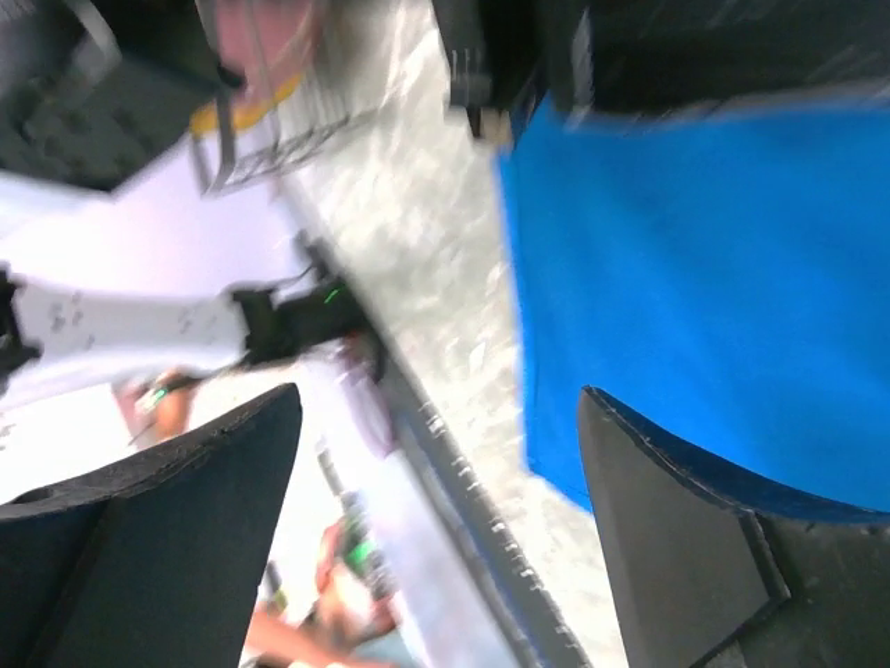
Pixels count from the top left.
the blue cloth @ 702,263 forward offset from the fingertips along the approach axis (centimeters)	5.4
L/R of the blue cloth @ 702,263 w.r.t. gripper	right
